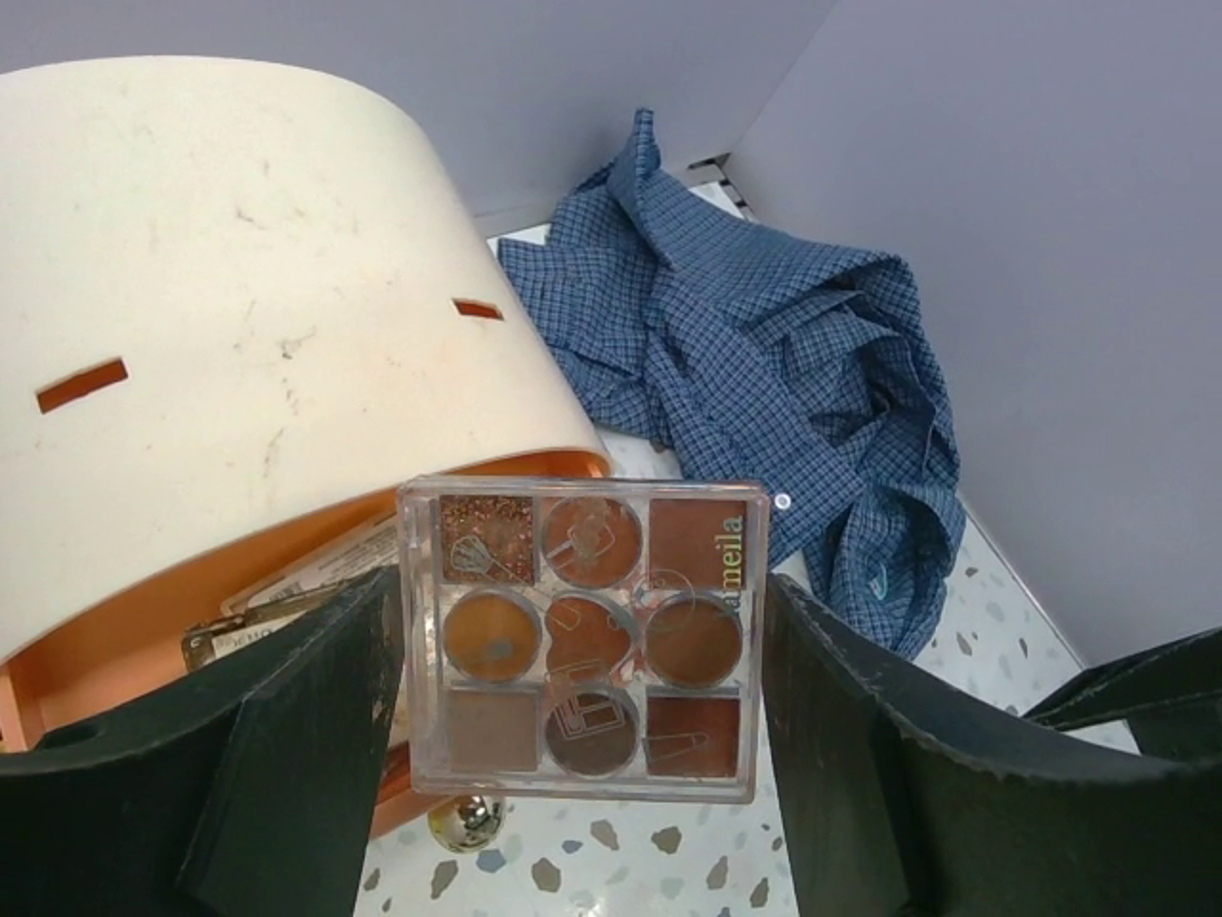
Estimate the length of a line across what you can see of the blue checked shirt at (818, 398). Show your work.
Real size: about 41.5 cm
Opposite edges: (563, 197), (965, 514)
Size in the image = sqrt((965 - 563)^2 + (514 - 197)^2) = 512 px
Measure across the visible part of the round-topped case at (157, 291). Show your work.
Real size: about 16.1 cm
Opposite edges: (52, 67), (287, 565)
Size in the image = sqrt((287 - 52)^2 + (565 - 67)^2) = 551 px
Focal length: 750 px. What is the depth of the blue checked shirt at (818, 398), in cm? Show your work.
Depth = focal length * real size / size in the image = 750 * 41.5 / 512 = 60.8 cm
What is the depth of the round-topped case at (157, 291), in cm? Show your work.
Depth = focal length * real size / size in the image = 750 * 16.1 / 551 = 21.9 cm
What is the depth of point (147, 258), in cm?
20.2
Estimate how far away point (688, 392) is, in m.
0.549
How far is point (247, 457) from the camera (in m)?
0.188
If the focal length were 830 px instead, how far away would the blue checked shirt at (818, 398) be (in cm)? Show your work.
Depth = focal length * real size / size in the image = 830 * 41.5 / 512 = 67.3 cm
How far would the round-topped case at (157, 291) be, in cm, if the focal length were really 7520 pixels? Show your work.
Depth = focal length * real size / size in the image = 7520 * 16.1 / 551 = 219.7 cm
